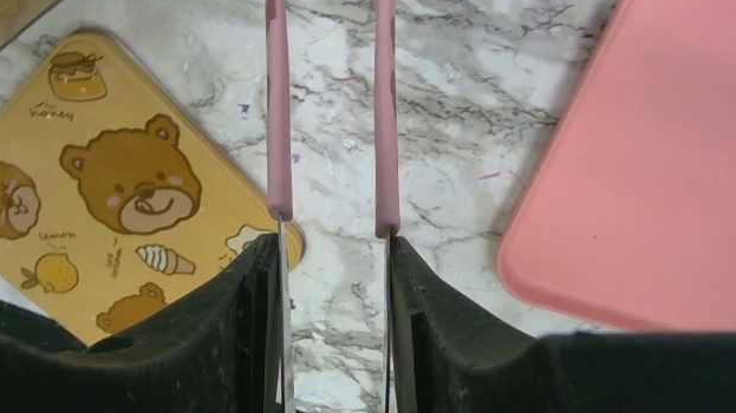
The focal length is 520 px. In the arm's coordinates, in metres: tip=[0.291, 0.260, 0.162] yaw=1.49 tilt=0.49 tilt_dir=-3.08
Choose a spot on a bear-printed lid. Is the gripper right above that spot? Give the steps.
Bear-printed lid: pixel (91, 196)
Where the gripper would land: (365, 114)
Gap right in the picture ≈ -0.168 m
Gap up in the picture ≈ -0.051 m
Picture right, in the arm's axes = (cos(yaw), sin(yaw)) = (cos(1.49), sin(1.49)) = (0.081, 0.997)
Picture up, in the arm's axes = (-sin(yaw), cos(yaw)) = (-0.997, 0.081)
Move = gap right × picture right + gap up × picture up = -0.168 × (0.081, 0.997) + (-0.051) × (-0.997, 0.081) = (0.037, -0.172) m
New position = tip + move = (0.291, 0.260) + (0.037, -0.172) = (0.328, 0.088) m
Distance to move = √(0.037² + (-0.172)²) = 0.176 m
Lined up (within 0.02 m)? 0.176 ≥ 0.02, so no
